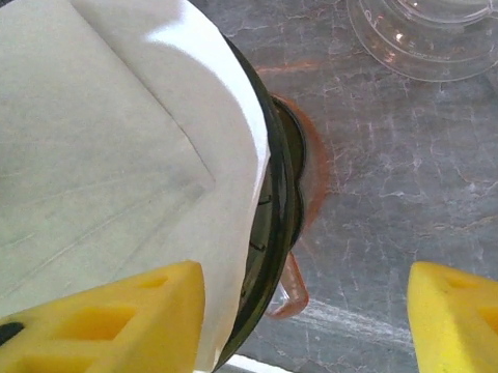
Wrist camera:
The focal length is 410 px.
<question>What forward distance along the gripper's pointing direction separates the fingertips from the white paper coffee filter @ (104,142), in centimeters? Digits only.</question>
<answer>4.9</answer>
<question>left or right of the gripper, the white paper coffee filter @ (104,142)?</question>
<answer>left</answer>
